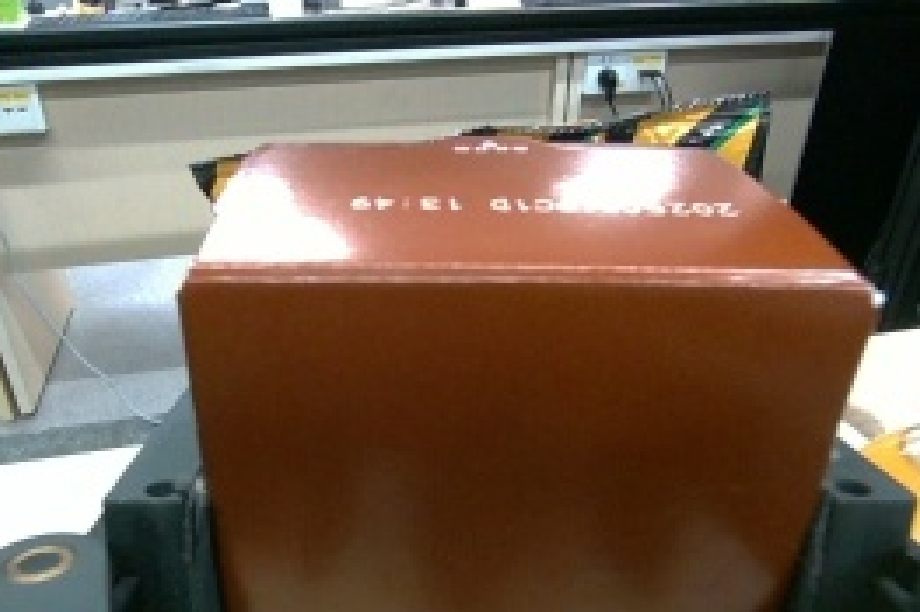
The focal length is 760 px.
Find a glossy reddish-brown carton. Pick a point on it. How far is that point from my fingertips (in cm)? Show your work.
Where the fingertips would meet: pixel (473, 414), depth ≈ 11.4 cm
Glossy reddish-brown carton: pixel (508, 470), depth ≈ 6.9 cm
Forward = object depth - fingertip depth = 6.9 - 11.4 = -4.5 cm
Right of the fingertips ≈ 0.0 cm
Down from the fingertips ≈ 0.2 cm
Total distance = √(forward² + right² + down²) = √((-4.5)² + 0.0² + 0.2²) = 4.5 cm
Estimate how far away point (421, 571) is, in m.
0.075
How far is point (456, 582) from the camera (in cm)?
7.5
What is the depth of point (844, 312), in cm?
6.2
